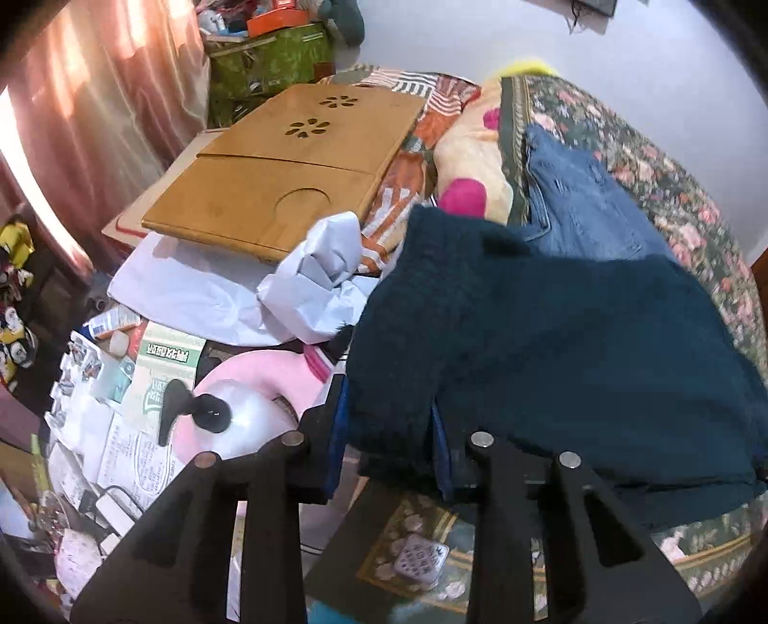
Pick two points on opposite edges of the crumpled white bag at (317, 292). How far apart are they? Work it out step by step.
Actual span ≈ 11.3 cm
Endpoints: (285, 327), (361, 246)
Span in the image = √((361 - 285)² + (327 - 246)²) = 111 px
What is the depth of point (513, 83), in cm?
48.5
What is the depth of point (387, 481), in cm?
15.3
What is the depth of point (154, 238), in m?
0.404
